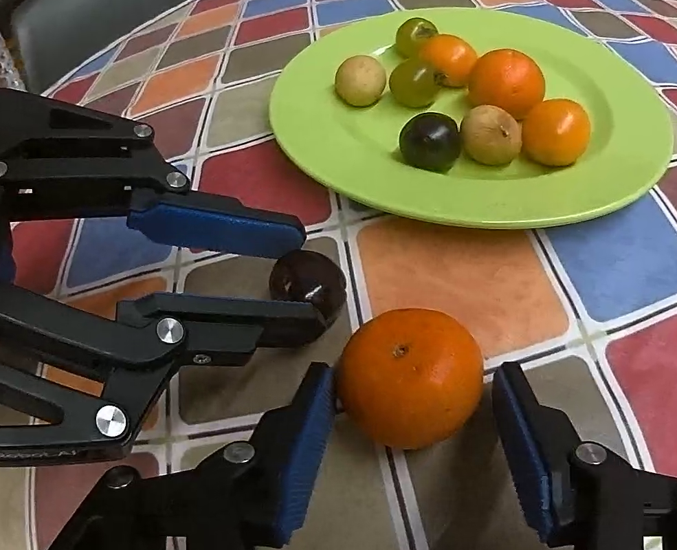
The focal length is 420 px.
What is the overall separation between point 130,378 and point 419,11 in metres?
0.291

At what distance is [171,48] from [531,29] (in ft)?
1.051

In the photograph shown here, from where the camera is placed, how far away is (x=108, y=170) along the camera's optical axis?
115mm

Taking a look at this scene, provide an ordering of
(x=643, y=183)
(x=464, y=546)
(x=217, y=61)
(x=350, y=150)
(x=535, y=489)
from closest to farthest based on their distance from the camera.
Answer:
(x=535, y=489) < (x=464, y=546) < (x=643, y=183) < (x=350, y=150) < (x=217, y=61)

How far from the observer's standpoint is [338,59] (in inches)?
9.28

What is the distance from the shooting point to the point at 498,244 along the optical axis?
0.513 ft

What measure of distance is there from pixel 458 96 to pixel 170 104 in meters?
0.196

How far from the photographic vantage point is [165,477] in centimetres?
7.8

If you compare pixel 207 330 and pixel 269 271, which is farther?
pixel 269 271

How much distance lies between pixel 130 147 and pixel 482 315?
0.136 metres

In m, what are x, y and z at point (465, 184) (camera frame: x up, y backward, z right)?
(0.036, -0.160, 0.050)

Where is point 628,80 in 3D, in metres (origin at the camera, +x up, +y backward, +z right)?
(0.116, -0.187, 0.167)

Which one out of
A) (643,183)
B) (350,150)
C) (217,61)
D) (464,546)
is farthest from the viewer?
(217,61)

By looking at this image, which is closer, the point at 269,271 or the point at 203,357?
the point at 203,357

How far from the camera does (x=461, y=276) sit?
0.495ft

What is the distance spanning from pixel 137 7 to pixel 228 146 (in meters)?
0.732

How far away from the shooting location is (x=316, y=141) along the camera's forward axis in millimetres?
184

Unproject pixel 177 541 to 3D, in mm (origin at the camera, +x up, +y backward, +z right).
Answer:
(-85, -111, -56)

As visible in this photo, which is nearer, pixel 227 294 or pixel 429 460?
pixel 429 460

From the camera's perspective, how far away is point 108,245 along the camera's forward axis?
194mm

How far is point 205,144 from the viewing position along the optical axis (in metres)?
0.228

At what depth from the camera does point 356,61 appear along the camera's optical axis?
0.202m

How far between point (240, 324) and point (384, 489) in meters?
0.063
